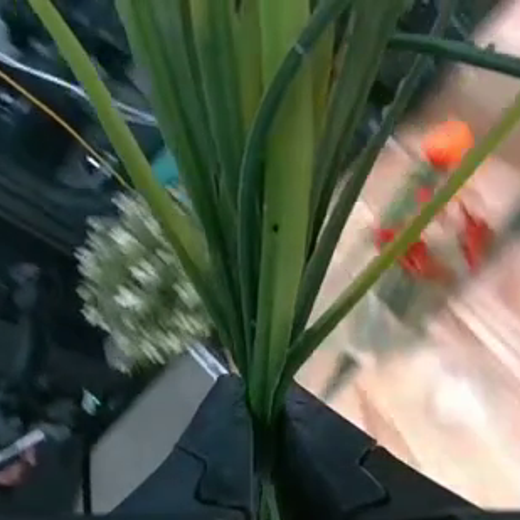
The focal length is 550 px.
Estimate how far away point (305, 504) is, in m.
0.07
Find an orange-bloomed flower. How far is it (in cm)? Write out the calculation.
Position in the image: (450, 140)
Edge pixels: (429, 161), (466, 124)
Apparent span = sqrt((466 - 429)^2 + (161 - 124)^2) = 52 px
Actual span: about 5.1 cm
Distance = focal length * actual span / apparent span = 550 * 5.1 / 52 = 53.9 cm
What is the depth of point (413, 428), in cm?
43.5
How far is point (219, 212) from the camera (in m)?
0.09
